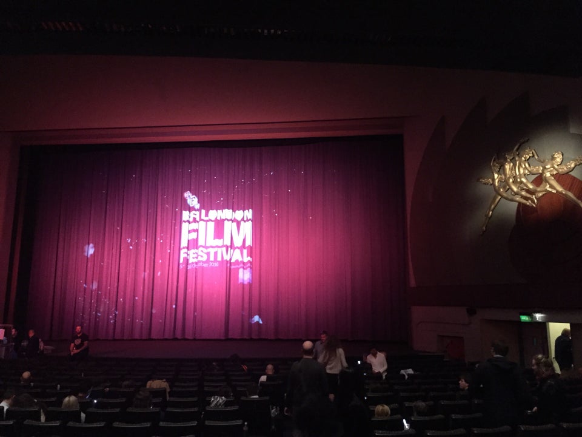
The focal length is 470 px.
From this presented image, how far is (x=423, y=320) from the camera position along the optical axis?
1183 centimetres

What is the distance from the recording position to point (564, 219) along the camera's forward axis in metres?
7.82

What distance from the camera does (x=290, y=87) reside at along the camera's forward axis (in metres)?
11.5

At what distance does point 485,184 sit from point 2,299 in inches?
511

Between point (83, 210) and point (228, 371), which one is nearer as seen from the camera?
point (228, 371)

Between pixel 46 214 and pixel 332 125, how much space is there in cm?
941

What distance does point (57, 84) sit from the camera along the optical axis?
11.5 metres

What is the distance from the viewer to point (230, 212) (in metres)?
14.7

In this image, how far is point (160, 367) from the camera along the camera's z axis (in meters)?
8.41

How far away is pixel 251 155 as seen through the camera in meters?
15.0

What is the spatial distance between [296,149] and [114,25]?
334 inches

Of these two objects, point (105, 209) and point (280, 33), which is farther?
point (105, 209)

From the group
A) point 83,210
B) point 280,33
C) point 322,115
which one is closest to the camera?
point 280,33

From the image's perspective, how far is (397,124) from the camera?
1309 centimetres

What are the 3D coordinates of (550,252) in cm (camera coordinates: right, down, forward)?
(441, 58, 796)

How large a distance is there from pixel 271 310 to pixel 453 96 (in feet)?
25.6

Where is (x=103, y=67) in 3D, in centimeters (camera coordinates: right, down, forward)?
(-434, -351, 1089)

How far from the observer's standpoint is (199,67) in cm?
1091

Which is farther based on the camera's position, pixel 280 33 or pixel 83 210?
pixel 83 210

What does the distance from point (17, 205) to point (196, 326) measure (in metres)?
6.53

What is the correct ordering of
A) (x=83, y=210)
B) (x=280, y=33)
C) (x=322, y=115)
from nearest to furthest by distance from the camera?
(x=280, y=33) → (x=322, y=115) → (x=83, y=210)

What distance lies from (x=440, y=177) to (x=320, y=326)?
550cm

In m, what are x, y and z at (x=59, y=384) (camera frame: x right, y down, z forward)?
(-2.83, 2.03, 5.73)
